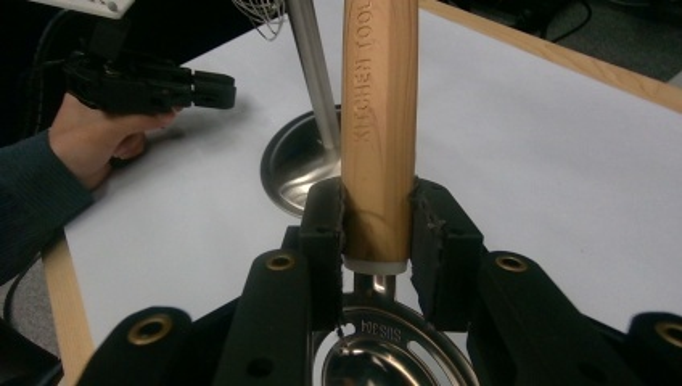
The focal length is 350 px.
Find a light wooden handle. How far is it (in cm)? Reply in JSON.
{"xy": [380, 24], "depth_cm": 9.6}
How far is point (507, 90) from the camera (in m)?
0.358
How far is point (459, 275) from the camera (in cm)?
7.5
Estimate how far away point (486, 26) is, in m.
0.460
